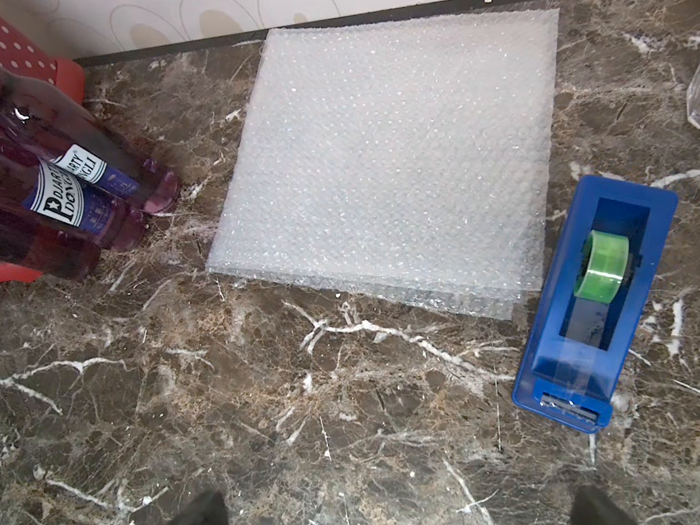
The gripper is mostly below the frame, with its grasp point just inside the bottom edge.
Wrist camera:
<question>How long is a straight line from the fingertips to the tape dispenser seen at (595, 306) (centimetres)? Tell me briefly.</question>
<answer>19.1 centimeters away.</answer>
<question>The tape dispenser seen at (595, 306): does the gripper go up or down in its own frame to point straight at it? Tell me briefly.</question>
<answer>Move down.</answer>
